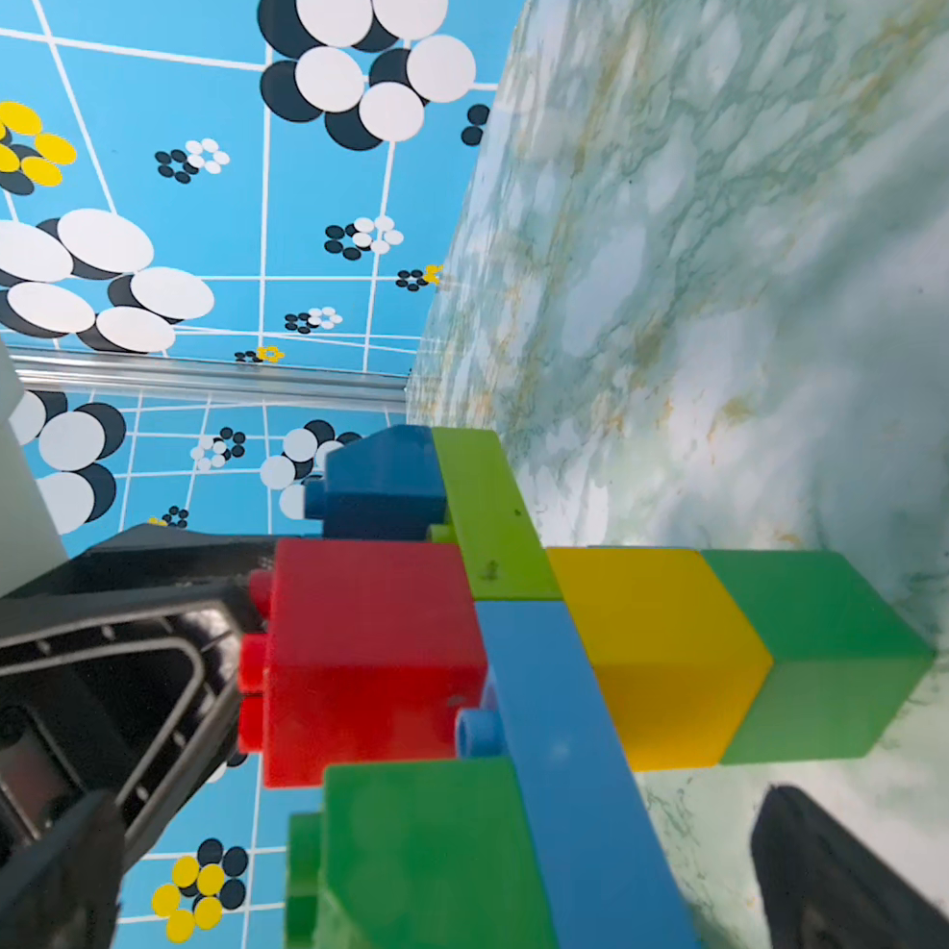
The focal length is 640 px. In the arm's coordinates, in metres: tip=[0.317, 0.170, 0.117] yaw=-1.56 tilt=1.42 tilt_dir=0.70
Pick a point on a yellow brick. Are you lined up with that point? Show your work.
Yellow brick: at (650, 654)
Where the gripper would land if lowered straight down: (425, 827)
Error right in the picture: about -0.007 m (as if seen from straight overhead; perspective puts the point's pixel right of the landing spot)
Error up in the picture: about 0.025 m
Picture right, in the arm's axes = (cos(yaw), sin(yaw)) = (cos(-1.56), sin(-1.56)) = (0.011, -1.000)
Picture up, in the arm's axes = (-sin(yaw), cos(yaw)) = (1.000, 0.011)
Move = error right * picture right + error up * picture up = -0.007 * (0.011, -1.000) + 0.025 * (1.000, 0.011) = (0.025, 0.007) m
Goal = tip + move = (0.317, 0.170) + (0.025, 0.007) = (0.342, 0.177) m
Distance to move = sqrt(0.025^2 + 0.007^2) = 0.026 m
Lined up (within 0.02 m)? 0.026 >= 0.02, so no
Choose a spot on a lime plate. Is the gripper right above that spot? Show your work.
Lime plate: at (480, 504)
Where the gripper would land if lowered straight down: (425, 827)
Error right in the picture: about -0.029 m (as if seen from straight overhead; perspective puts the point's pixel right of the landing spot)
Error up in the picture: about 0.058 m
Picture right, in the arm's axes = (cos(yaw), sin(yaw)) = (cos(-1.56), sin(-1.56)) = (0.011, -1.000)
Picture up, in the arm's axes = (-sin(yaw), cos(yaw)) = (1.000, 0.011)
Move = error right * picture right + error up * picture up = -0.029 * (0.011, -1.000) + 0.058 * (1.000, 0.011) = (0.058, 0.030) m
Goal = tip + move = (0.317, 0.170) + (0.058, 0.030) = (0.375, 0.200) m
Distance to move = sqrt(0.058^2 + 0.030^2) = 0.065 m
Lined up (within 0.02 m)? 0.065 >= 0.02, so no
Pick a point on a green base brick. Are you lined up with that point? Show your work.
Green base brick: at (820, 654)
Where the gripper would land if lowered straight down: (425, 827)
Error right in the picture: about -0.003 m
Error up in the picture: about 0.026 m
Picture right, in the arm's axes = (cos(yaw), sin(yaw)) = (cos(-1.56), sin(-1.56)) = (0.011, -1.000)
Picture up, in the arm's axes = (-sin(yaw), cos(yaw)) = (1.000, 0.011)
Move = error right * picture right + error up * picture up = -0.003 * (0.011, -1.000) + 0.026 * (1.000, 0.011) = (0.026, 0.003) m
Goal = tip + move = (0.317, 0.170) + (0.026, 0.003) = (0.343, 0.173) m
Distance to move = sqrt(0.026^2 + 0.003^2) = 0.026 m
Lined up (within 0.02 m)? 0.026 >= 0.02, so no
